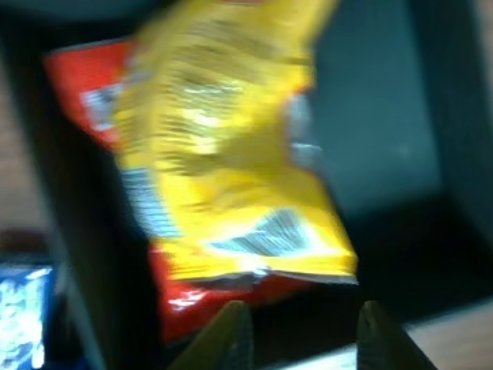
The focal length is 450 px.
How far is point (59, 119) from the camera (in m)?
0.203
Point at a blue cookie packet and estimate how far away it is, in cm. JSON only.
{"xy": [14, 283], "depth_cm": 22.9}
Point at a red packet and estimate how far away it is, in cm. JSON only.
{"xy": [83, 66], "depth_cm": 20.2}
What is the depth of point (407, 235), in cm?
27.9
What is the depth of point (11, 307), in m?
0.230
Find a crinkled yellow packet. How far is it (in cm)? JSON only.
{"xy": [223, 185], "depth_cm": 15.3}
